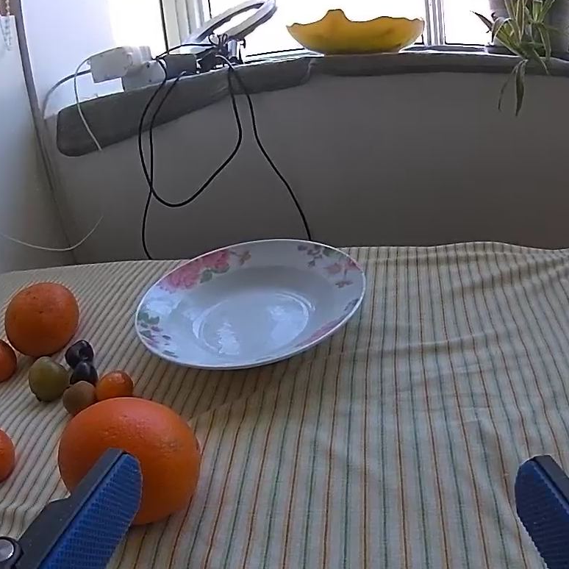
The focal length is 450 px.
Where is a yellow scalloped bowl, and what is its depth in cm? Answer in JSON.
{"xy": [336, 34], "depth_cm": 47.9}
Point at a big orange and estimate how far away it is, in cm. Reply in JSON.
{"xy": [144, 428], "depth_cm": 19.3}
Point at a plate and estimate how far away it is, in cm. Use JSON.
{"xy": [250, 303], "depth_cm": 36.6}
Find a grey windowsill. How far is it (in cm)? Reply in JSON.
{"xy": [111, 117], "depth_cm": 55.4}
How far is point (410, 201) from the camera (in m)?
0.59
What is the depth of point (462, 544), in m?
0.18
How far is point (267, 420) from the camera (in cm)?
26.4
